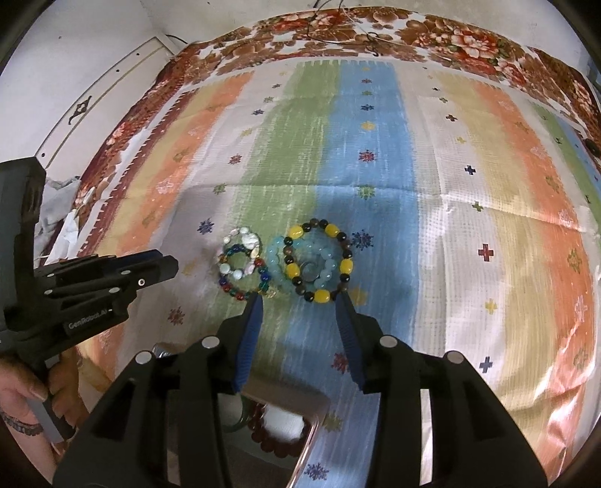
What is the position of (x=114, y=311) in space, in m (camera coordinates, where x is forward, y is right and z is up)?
(0.087, -0.097, -0.035)

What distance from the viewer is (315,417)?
0.109m

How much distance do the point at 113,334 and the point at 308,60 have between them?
0.697 metres

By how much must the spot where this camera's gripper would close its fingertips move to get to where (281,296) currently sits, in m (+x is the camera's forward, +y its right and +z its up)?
(0.093, -0.020, -0.016)

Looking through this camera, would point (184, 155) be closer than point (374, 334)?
No

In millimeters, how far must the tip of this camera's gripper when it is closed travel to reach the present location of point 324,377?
97

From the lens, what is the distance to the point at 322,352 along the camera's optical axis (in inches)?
7.41

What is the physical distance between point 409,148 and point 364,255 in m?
0.163

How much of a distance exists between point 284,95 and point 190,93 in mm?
367

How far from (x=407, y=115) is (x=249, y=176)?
26.0cm

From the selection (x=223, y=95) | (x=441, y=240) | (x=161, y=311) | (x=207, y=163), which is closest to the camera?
(x=441, y=240)

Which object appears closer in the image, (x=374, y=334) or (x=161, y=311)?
(x=374, y=334)

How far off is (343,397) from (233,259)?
7.19 inches

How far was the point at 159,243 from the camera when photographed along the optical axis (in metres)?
0.283

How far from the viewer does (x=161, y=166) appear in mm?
372

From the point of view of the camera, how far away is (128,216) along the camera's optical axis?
1.094ft

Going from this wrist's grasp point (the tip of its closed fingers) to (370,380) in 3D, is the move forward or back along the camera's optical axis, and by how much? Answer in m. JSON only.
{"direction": "back", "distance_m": 0.066}

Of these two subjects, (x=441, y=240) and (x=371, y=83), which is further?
(x=371, y=83)

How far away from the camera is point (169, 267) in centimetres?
15.6

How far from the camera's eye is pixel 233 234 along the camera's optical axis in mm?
265

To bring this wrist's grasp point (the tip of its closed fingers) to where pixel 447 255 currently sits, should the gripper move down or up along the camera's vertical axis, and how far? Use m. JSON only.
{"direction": "up", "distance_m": 0.024}

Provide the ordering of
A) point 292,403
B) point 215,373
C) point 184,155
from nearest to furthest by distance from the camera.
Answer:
point 215,373
point 292,403
point 184,155

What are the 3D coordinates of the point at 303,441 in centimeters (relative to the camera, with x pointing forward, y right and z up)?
(14.8, 0.2, -17.6)

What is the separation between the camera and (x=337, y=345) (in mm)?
188

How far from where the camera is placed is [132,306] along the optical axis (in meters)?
0.244

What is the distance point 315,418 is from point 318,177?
0.246 m

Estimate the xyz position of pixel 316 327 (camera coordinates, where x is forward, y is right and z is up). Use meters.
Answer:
(0.201, 0.015, -0.077)
